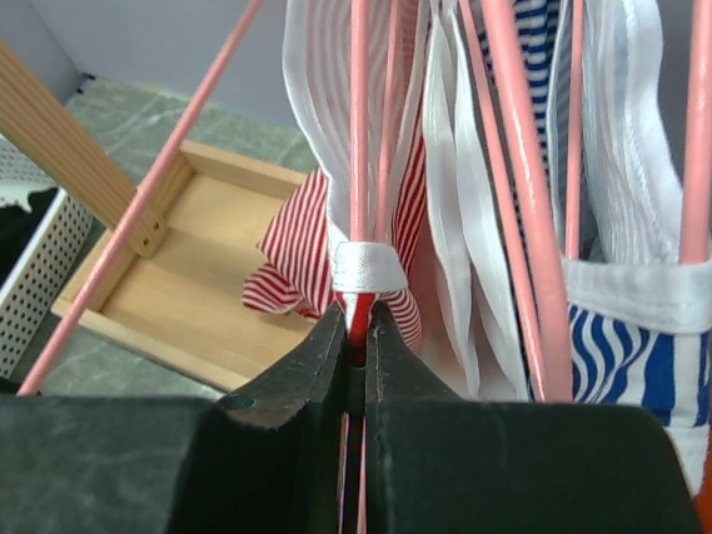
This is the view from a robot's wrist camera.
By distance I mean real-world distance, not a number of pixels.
> How far is the spot at (597, 500) away from the spot at (312, 344)?
approx 8.1 cm
> Work out how far the spot at (15, 48) is from the camera's viewpoint.
Looks like 67.3 cm.
> What distance is the spot at (312, 344) from the camera at?
10.7 cm from the camera.
> As seen in the photo, which lies farther from the camera: the spot at (597, 500) or the spot at (203, 190)?
It would be the spot at (203, 190).
> Would the spot at (39, 201) be more than 80 cm from the camera in this shot? Answer yes or no.
No
